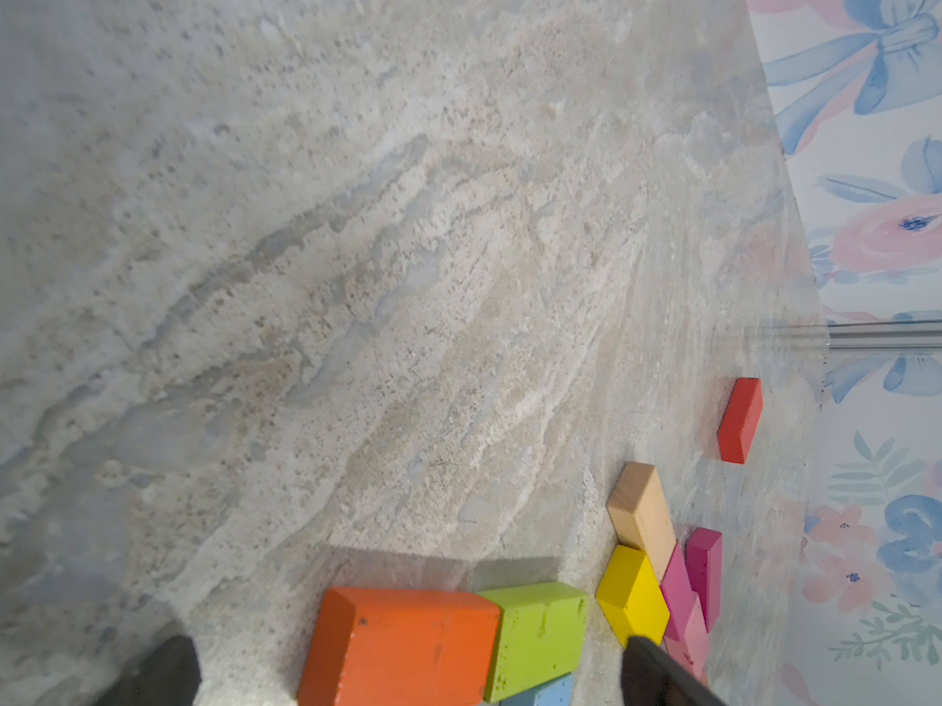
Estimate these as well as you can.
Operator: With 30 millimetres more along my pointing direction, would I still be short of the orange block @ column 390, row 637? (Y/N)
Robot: N
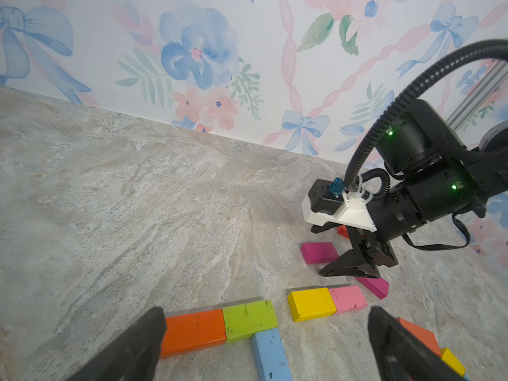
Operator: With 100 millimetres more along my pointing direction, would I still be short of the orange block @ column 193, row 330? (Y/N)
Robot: N
